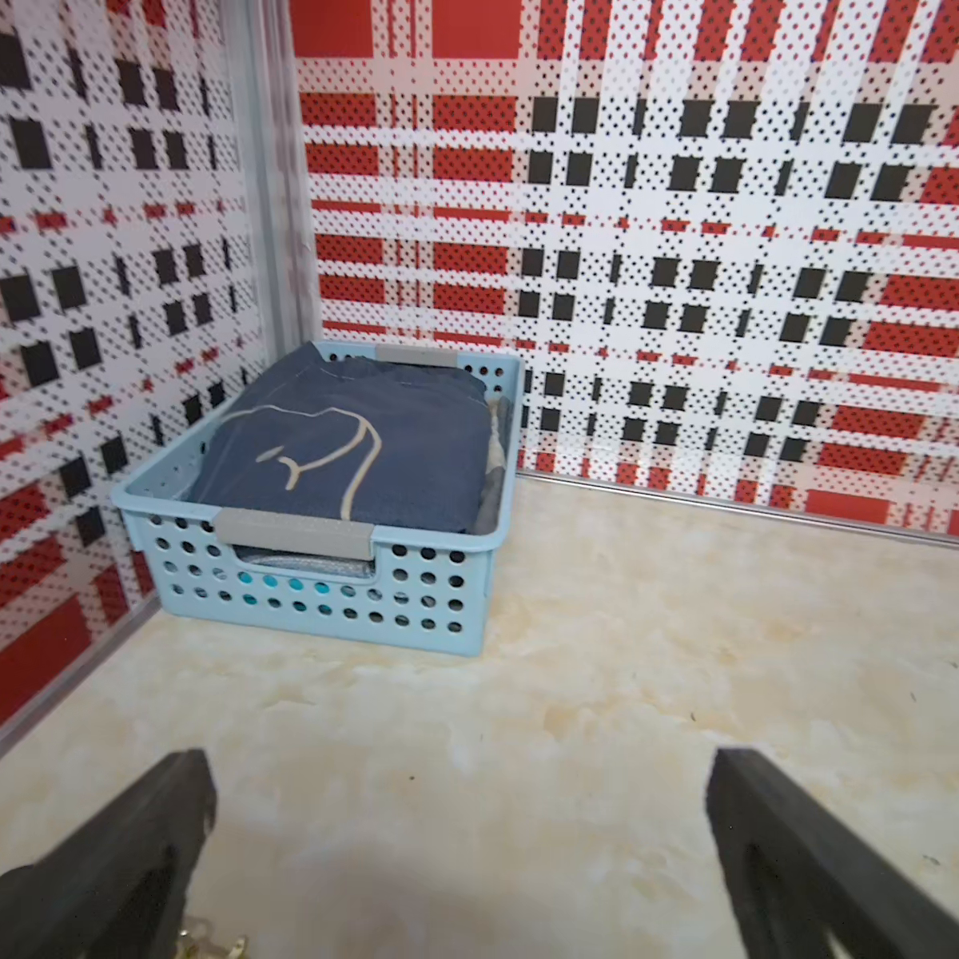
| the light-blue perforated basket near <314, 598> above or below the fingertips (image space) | Above |
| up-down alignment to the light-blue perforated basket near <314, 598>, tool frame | Down: 10.5 cm |
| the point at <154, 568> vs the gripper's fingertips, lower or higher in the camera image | Higher |
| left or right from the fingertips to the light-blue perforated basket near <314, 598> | Left |
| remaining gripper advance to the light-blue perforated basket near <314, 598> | 17.6 cm |
